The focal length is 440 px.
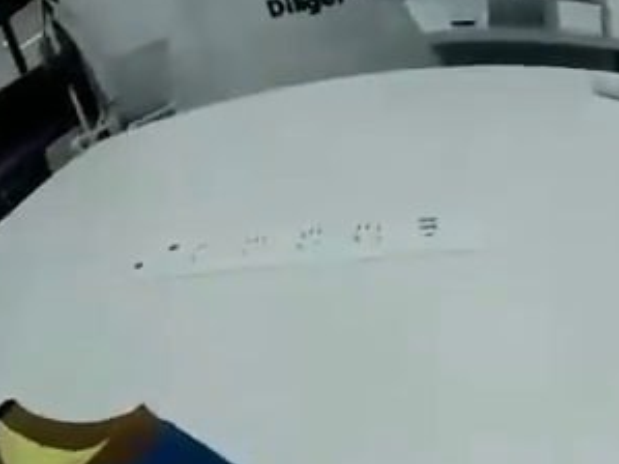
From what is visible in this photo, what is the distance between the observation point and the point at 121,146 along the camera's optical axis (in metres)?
0.813

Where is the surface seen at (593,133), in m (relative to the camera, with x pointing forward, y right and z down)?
(0.410, 0.311, -0.130)

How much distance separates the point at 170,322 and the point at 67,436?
0.327 feet

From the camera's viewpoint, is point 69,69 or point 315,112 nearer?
point 315,112

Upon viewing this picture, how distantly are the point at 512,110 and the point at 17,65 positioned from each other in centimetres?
366.6

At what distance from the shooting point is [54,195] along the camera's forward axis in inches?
26.14

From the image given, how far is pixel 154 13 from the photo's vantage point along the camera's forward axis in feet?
6.571

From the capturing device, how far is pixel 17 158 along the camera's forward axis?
6.135 ft

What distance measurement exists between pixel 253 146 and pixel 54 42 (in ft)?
7.117

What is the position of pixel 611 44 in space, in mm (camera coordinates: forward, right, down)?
(1499, 1318, -945)

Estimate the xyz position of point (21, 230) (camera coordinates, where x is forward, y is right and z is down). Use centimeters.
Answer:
(56.2, -43.1, -2.7)

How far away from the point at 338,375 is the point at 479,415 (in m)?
0.070

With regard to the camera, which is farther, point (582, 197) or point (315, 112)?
point (315, 112)

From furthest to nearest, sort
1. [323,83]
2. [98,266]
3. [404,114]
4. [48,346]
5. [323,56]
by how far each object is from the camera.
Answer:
[323,56] > [323,83] > [404,114] > [98,266] > [48,346]

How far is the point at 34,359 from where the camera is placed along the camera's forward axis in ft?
0.898

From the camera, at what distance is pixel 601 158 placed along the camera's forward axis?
0.352 metres

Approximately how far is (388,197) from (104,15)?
2.302 meters

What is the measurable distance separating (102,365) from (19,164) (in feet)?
7.085

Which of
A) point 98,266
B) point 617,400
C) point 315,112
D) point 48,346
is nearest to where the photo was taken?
point 617,400

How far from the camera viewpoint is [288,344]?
0.745ft

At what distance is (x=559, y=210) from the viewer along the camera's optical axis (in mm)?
287

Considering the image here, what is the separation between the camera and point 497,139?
1.373 feet

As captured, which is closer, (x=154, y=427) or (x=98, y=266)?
(x=154, y=427)
